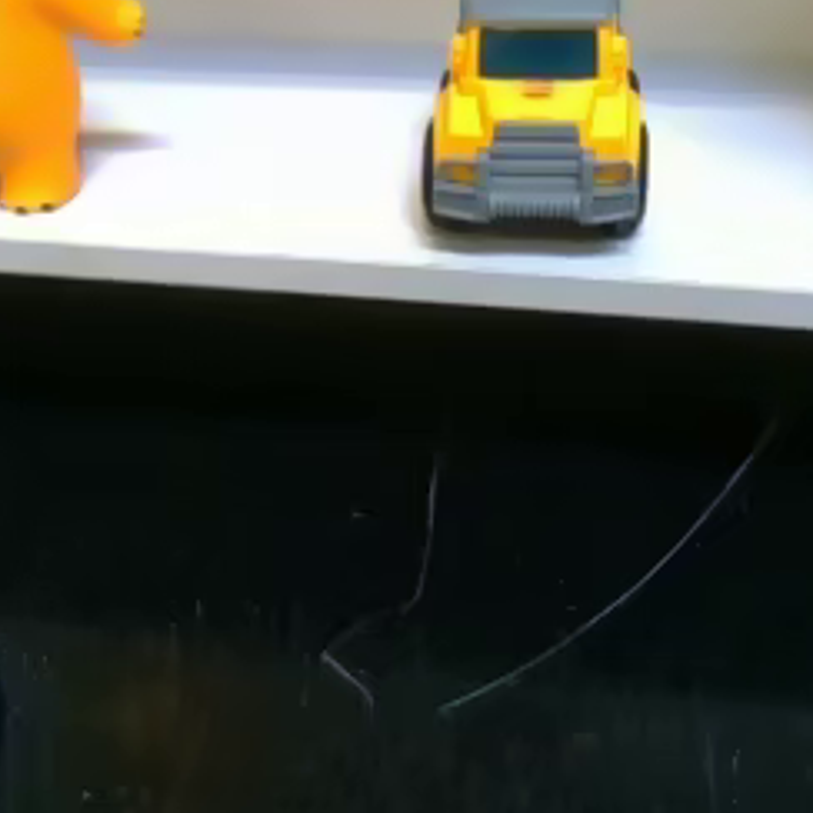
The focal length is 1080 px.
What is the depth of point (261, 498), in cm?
35.8
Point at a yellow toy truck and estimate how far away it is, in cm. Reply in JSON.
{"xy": [538, 81], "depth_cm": 28.6}
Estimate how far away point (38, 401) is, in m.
0.408
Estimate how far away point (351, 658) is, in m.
0.300
